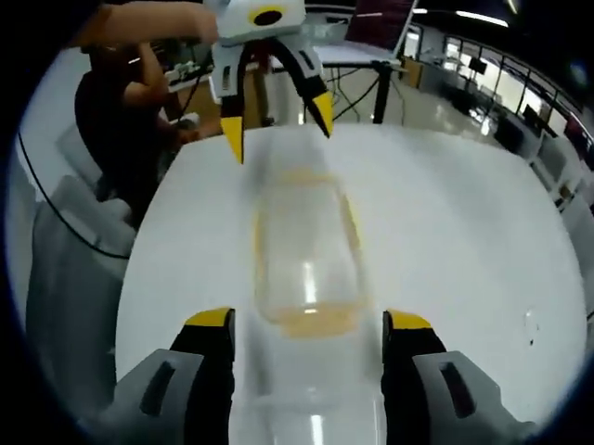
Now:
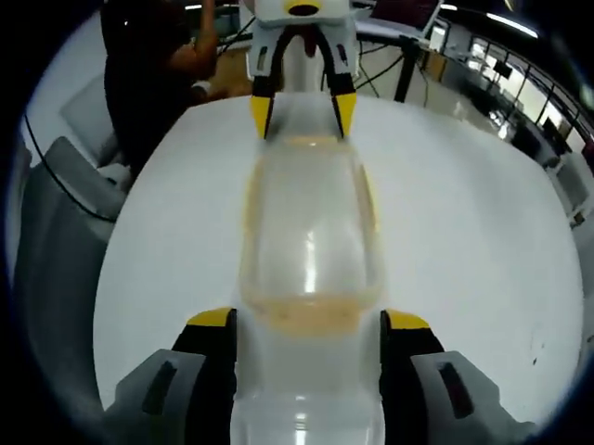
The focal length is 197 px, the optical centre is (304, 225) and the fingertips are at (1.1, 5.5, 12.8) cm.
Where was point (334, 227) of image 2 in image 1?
[326, 247]
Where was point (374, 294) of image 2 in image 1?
[364, 303]
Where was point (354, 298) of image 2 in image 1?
[347, 306]
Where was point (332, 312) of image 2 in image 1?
[330, 317]
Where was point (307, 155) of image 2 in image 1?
[295, 187]
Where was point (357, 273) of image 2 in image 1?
[349, 285]
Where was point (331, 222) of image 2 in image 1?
[323, 243]
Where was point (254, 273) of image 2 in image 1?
[266, 292]
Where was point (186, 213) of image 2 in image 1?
[197, 246]
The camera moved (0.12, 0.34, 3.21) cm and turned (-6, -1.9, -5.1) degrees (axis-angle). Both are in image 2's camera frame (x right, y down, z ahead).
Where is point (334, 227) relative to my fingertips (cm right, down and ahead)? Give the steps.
Same point in image 1: (326, 247)
Lens distortion: small
Without the rotation = (326, 247) rotated by (6, 1.9, 5.1) degrees = (331, 229)
Shift in x = 331 - 334 = -3 px, too small to triangulate
Estimated depth ~ 16.7 cm
Right of the camera = (x - centre x) * depth / focal length = (334 - 304) * 16.7 / 197 = 2.5 cm
Down from the camera = (y - centre y) * depth / focal length = (227 - 225) * 16.7 / 197 = 0.2 cm
From the fingertips = (right, down, depth) - fingertips = (2.5, 0.2, 16.7) - (1.1, 5.5, 12.8) = (1.4, -5.3, 3.9) cm
Between the fingers? no
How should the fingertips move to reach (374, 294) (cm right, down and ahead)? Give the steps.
Same point in image 1: (364, 303)
Lens distortion: too large to triangulate
Estimated depth ~ 13.8 cm
Right of the camera ~ 5.4 cm
Down from the camera ~ 5.3 cm
From the fingertips = (right, down, depth) - fingertips = (5.4, 5.3, 13.8) - (1.1, 5.5, 12.8) = (4.3, -0.2, 1.0) cm
Between the fingers? maybe
